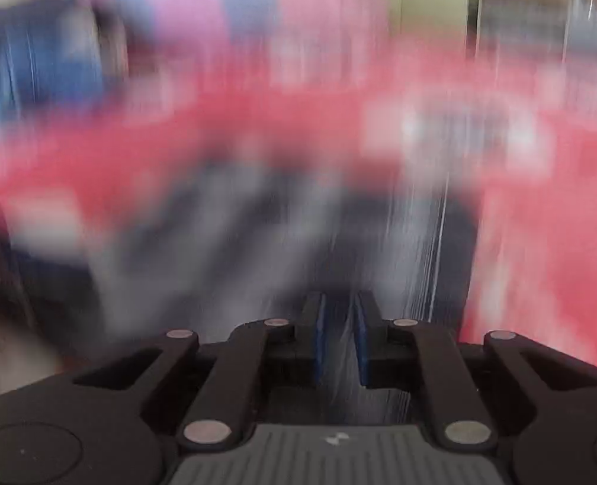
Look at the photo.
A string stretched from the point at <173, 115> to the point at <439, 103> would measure 397mm.
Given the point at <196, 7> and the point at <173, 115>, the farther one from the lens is the point at <196, 7>.
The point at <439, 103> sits 618mm from the camera.
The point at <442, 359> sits 80mm from the camera.
